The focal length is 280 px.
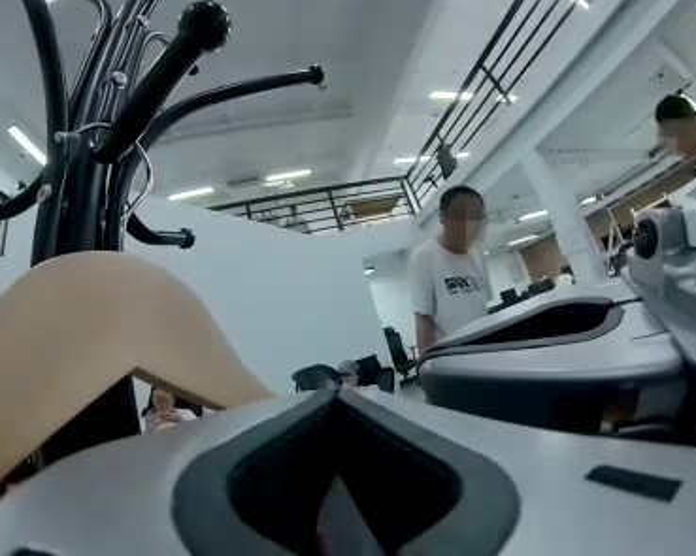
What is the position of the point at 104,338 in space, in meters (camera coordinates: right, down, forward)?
(-0.080, 0.022, 0.076)

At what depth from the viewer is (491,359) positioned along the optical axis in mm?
109

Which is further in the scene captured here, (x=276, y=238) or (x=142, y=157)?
(x=276, y=238)

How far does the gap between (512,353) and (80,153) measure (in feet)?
0.823

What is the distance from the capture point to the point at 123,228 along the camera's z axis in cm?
14.6

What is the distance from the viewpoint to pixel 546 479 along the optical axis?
1.78 inches

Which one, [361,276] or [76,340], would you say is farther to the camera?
[361,276]

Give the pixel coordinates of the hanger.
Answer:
[48,357]

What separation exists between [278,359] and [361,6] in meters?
4.371

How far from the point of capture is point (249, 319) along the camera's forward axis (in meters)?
2.366

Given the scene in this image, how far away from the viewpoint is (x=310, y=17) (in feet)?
9.636

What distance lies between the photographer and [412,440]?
69mm

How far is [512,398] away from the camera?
9.4 centimetres

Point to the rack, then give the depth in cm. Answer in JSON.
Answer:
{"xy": [80, 187], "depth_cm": 12.2}

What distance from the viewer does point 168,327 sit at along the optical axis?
0.098 metres

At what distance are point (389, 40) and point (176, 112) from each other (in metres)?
4.650

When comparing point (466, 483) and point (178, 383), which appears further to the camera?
point (178, 383)

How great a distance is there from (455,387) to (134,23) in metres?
0.359

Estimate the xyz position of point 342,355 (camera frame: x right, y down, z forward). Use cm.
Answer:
(-4.7, 68.9, 250.4)
